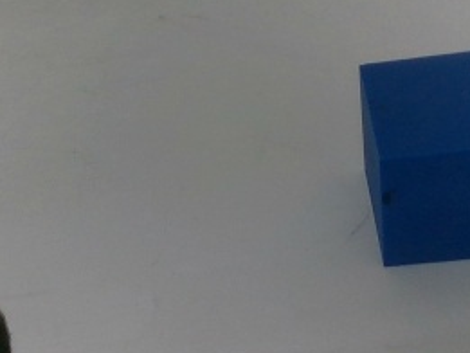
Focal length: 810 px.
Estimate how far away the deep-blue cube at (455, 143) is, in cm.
27.5
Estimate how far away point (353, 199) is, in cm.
30.9
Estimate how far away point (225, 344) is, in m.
0.267
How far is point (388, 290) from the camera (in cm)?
27.4
